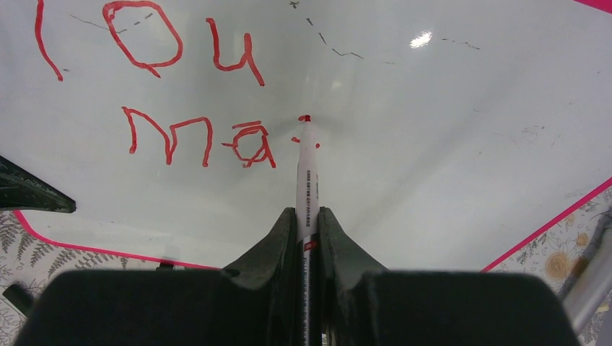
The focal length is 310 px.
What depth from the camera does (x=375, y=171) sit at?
209mm

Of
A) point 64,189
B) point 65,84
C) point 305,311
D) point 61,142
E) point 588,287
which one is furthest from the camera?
point 588,287

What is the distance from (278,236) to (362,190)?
128 mm

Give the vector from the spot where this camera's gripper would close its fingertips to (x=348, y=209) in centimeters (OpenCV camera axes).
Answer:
(3.1, 0.7, 8.9)

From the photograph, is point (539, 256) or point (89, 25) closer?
point (89, 25)

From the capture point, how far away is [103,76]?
164mm

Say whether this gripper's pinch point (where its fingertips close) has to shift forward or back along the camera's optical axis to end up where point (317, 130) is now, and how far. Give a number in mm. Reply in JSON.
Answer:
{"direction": "forward", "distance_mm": 36}

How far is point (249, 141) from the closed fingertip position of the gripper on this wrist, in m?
0.069

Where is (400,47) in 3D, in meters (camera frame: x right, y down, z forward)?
(0.044, -0.062, 0.150)

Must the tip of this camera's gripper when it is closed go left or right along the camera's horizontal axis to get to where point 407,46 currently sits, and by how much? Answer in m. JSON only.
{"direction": "right", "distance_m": 0.048}

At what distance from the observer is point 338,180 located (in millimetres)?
215

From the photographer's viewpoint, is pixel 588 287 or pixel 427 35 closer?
pixel 427 35

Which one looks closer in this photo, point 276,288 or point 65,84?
point 276,288

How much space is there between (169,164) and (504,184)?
0.756 feet

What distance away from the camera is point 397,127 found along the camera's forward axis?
0.183 metres

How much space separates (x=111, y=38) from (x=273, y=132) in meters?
0.093

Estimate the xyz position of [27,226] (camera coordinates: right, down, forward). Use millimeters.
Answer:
(-242, 43, 264)

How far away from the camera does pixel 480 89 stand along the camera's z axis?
16.4 centimetres

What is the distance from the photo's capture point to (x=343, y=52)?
0.152 m

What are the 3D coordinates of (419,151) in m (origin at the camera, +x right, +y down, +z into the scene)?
(0.069, -0.016, 0.195)

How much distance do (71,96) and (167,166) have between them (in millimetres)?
65

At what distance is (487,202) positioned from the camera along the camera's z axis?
23.0 cm

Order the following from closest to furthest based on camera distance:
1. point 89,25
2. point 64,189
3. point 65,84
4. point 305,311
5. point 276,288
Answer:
point 276,288 < point 305,311 < point 89,25 < point 65,84 < point 64,189

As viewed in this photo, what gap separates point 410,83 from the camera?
16.3 centimetres

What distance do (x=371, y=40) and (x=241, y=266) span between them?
0.395 feet

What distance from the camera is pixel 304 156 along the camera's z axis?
14.9 cm

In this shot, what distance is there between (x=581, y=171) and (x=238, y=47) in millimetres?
232
